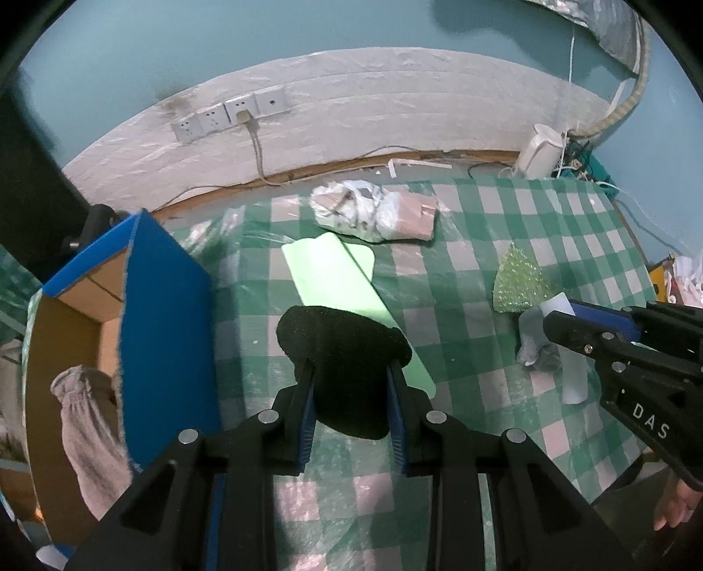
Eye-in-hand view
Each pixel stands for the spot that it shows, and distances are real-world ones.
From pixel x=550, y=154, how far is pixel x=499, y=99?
0.24 m
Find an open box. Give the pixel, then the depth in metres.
x=168, y=317, 0.17 m
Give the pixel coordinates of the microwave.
No microwave in view, so I can't say.
